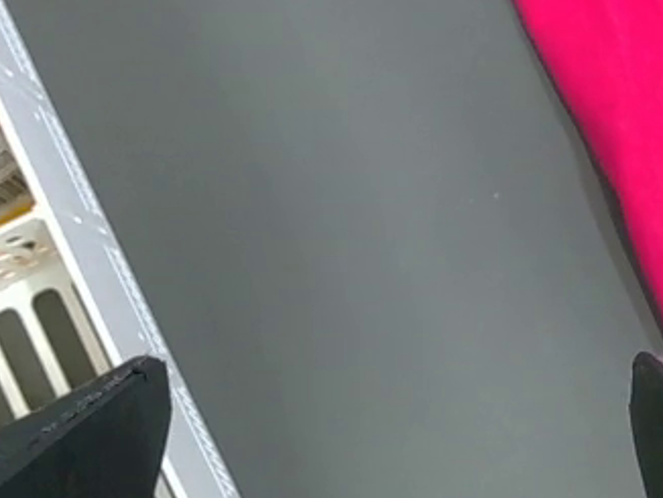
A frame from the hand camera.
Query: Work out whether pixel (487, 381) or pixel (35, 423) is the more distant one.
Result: Pixel (487, 381)
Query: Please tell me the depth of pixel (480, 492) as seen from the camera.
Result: 41.2 cm
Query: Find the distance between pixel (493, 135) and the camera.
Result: 43.6 cm
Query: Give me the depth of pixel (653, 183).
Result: 41.6 cm
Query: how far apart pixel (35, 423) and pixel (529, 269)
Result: 34.9 cm
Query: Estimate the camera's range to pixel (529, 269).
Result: 42.6 cm
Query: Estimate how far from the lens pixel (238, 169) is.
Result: 43.9 cm
